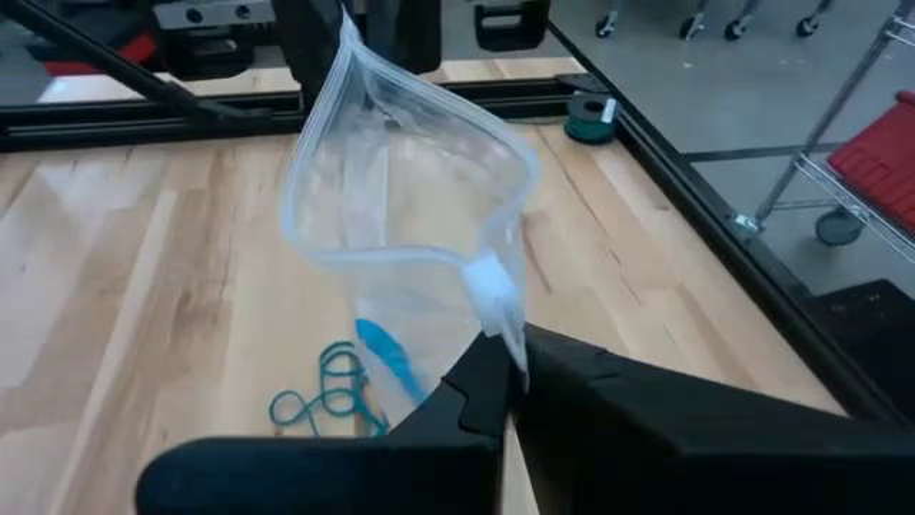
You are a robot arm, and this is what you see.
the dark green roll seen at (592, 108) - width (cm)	5.5
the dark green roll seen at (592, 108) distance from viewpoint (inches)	23.1
